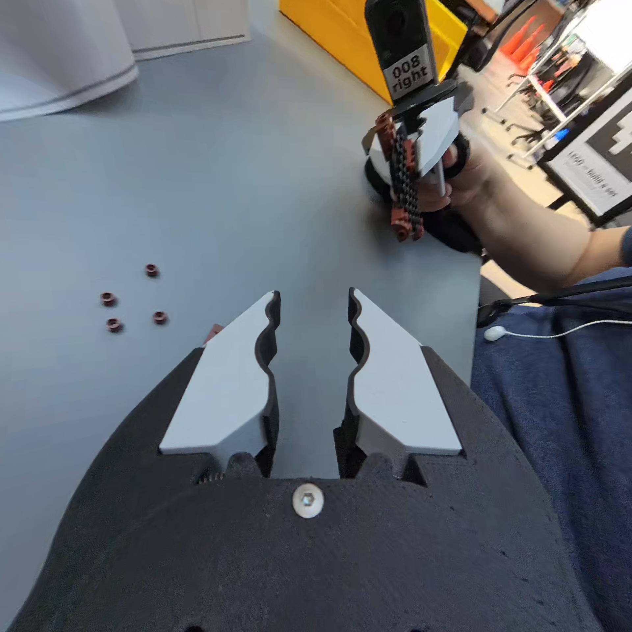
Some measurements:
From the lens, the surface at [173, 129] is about 24.0 cm away.
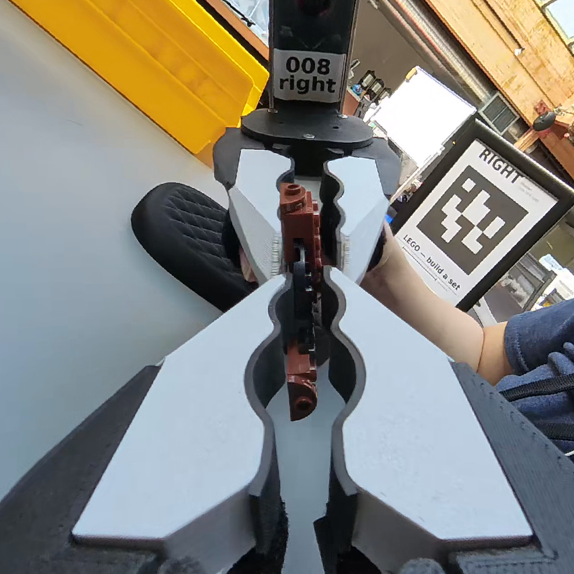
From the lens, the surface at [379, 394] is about 8.5 cm away.
